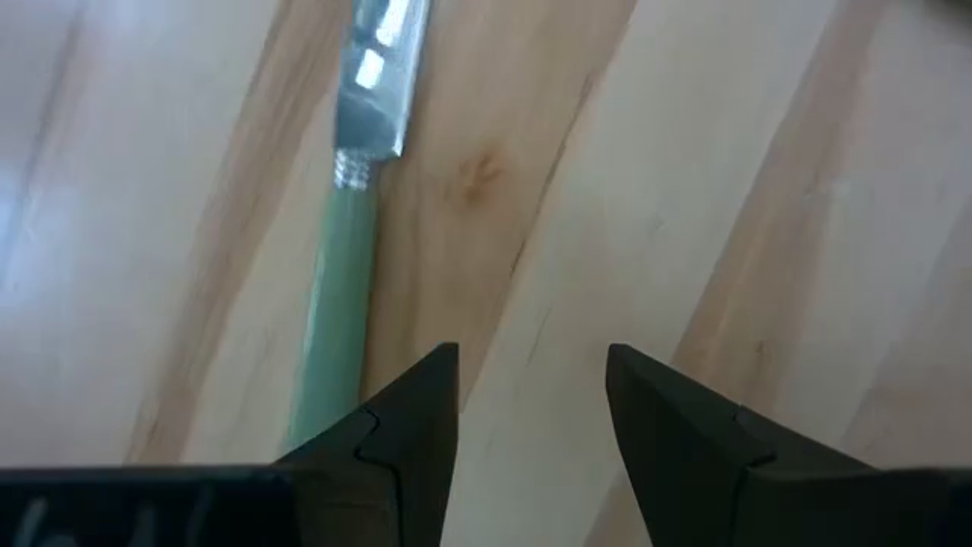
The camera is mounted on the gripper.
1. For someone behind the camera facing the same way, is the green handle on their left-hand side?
yes
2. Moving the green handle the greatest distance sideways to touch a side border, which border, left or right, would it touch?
right
